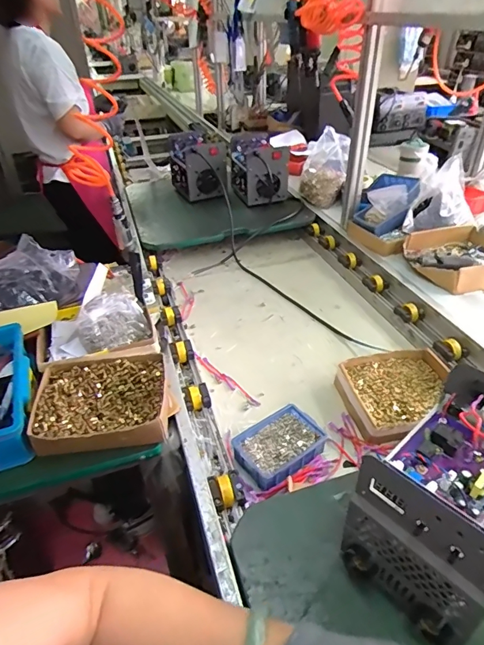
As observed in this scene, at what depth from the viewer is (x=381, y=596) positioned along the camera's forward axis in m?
0.50

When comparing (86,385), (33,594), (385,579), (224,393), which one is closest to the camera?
(33,594)

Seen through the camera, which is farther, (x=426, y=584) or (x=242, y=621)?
(x=426, y=584)

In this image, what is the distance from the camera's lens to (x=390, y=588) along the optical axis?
0.48 m

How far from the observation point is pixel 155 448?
685 millimetres

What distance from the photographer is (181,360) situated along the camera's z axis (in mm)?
922

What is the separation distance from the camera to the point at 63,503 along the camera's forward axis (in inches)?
34.80

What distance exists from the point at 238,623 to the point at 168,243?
1.12 meters

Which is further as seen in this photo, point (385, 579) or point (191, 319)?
point (191, 319)

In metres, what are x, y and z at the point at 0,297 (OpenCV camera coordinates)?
(-0.508, -0.053, 0.882)

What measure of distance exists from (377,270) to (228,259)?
0.46 meters

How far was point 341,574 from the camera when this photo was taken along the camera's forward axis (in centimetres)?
51.6

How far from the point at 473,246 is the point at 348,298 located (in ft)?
1.27

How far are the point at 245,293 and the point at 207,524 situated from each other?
734 mm

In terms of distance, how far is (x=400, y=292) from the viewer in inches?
43.21

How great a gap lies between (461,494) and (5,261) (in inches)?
37.61

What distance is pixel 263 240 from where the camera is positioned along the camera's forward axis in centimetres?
147.0

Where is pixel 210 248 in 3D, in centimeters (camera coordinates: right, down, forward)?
(-10.8, -25.5, 144.5)

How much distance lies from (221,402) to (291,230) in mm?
798

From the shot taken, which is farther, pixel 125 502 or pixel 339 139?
pixel 339 139

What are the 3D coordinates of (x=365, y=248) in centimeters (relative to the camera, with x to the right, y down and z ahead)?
(36.3, -21.9, 123.8)

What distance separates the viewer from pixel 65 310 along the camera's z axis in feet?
3.02

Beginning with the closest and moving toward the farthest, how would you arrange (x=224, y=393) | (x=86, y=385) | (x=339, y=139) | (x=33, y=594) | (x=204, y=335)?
1. (x=33, y=594)
2. (x=86, y=385)
3. (x=224, y=393)
4. (x=204, y=335)
5. (x=339, y=139)
